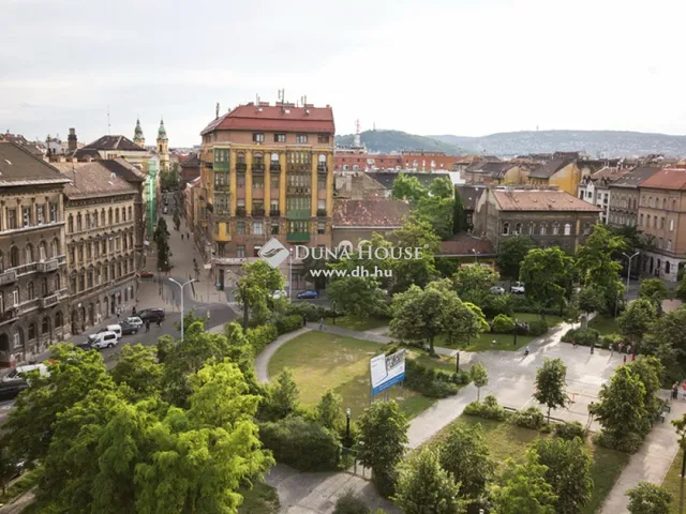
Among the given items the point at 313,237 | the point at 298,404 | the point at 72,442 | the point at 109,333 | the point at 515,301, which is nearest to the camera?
the point at 72,442

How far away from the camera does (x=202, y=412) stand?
2452 centimetres

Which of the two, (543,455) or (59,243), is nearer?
(543,455)

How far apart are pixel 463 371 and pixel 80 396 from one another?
29623 millimetres

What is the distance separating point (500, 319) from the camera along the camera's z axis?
5794 centimetres

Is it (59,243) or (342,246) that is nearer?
(59,243)

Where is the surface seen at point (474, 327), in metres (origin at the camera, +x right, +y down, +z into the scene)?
(10.45, 5.59, 49.03)

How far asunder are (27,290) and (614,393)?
4349 centimetres

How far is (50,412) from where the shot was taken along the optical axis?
25.8 m

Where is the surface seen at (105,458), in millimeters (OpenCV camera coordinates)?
(-7997, 6806, 20750)

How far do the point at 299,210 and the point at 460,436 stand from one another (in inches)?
2006

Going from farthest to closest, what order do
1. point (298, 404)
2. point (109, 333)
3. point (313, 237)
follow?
point (313, 237) > point (109, 333) > point (298, 404)

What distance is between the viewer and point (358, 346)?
54031mm

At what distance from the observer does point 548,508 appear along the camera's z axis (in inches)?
908

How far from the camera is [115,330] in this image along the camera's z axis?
5541 cm

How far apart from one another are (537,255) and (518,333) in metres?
8.09

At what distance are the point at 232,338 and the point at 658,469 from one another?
26.8m

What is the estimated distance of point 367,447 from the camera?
30828 millimetres

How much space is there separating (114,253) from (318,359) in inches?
1120

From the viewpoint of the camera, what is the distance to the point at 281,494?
3044cm

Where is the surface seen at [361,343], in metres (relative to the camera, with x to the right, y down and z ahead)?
(1.68, 7.71, 55.03)

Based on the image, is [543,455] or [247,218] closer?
[543,455]

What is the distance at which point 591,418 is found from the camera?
39531 millimetres
